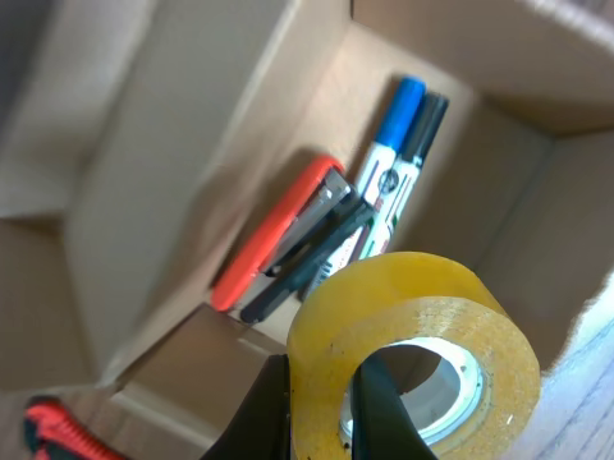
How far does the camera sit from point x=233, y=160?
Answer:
15.2 centimeters
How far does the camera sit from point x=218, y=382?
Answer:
18.7 centimeters
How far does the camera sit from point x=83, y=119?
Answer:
23.7 centimeters
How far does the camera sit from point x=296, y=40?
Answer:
14.4 centimeters
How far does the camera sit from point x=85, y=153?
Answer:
24.0 centimeters
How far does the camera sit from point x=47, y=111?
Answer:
23.8 centimeters
